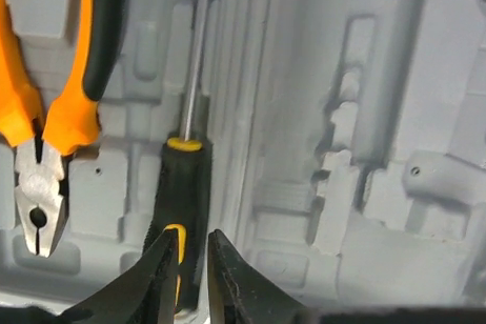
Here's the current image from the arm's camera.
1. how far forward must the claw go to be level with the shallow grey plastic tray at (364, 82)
2.6 in.
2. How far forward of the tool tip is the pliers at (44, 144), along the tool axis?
2.0 in.
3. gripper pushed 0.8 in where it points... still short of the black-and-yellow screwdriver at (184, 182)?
Yes.
